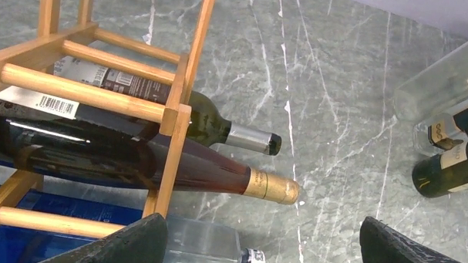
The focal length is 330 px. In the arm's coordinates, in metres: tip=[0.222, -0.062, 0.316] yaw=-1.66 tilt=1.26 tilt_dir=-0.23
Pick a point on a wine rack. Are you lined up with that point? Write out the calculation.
Wine rack: at (16, 65)
Where the gripper would land if lowered vertically: (184, 260)
Error right in the picture ≈ -0.132 m
Error up in the picture ≈ 0.098 m
Picture right, in the arm's axes = (cos(yaw), sin(yaw)) = (cos(-1.66), sin(-1.66)) = (-0.089, -0.996)
Picture up, in the arm's axes = (-sin(yaw), cos(yaw)) = (0.996, -0.089)
Move = error right × picture right + error up × picture up = -0.132 × (-0.089, -0.996) + 0.098 × (0.996, -0.089) = (0.109, 0.123) m
New position = tip + move = (0.222, -0.062) + (0.109, 0.123) = (0.331, 0.061) m
Length of the move = √(0.109² + 0.123²) = 0.164 m
Lined up (within 0.02 m)? 0.164 ≥ 0.02, so no
